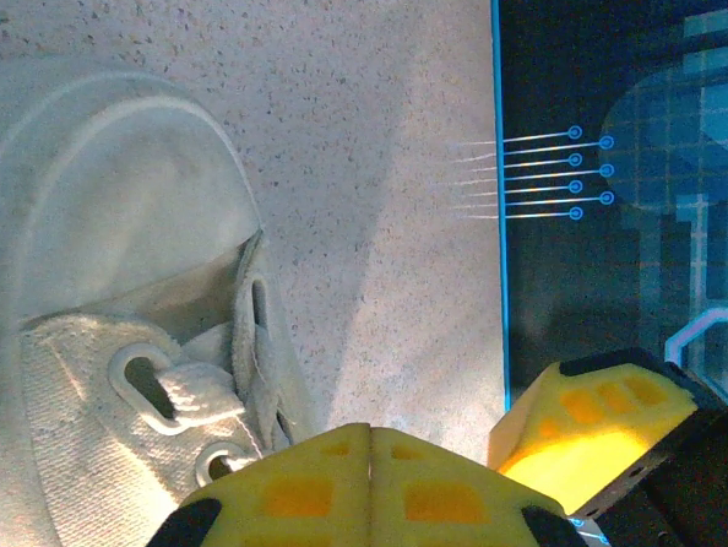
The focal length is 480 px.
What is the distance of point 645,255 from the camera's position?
63.1cm

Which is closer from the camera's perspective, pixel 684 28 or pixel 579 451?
pixel 579 451

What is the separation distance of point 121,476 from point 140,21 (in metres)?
0.143

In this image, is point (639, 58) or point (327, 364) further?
point (639, 58)

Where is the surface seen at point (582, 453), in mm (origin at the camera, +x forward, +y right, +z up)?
(128, 59, -49)

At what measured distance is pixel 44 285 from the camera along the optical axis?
0.090 m

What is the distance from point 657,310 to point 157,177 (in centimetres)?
68.7

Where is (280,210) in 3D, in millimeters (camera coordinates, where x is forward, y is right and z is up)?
(225, -40, 30)

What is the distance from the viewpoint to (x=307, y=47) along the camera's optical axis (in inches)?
9.65

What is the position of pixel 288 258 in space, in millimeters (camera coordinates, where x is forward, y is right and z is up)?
(231, -36, 7)

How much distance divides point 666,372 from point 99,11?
210 mm

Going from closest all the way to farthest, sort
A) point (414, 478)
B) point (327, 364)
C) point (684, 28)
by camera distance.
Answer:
point (414, 478)
point (327, 364)
point (684, 28)

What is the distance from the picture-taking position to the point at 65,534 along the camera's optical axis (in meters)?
0.096

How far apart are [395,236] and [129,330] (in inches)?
10.03

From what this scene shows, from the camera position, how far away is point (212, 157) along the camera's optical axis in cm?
12.0

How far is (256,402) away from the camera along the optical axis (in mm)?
119

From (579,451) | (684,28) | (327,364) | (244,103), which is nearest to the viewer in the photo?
(579,451)

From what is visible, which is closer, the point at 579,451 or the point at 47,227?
the point at 47,227

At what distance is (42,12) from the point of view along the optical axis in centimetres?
13.2

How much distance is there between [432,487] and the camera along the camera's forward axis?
7.0 cm

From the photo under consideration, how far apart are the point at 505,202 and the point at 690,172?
23.1cm

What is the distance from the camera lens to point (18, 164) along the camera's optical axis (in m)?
0.089

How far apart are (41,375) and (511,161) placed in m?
0.692
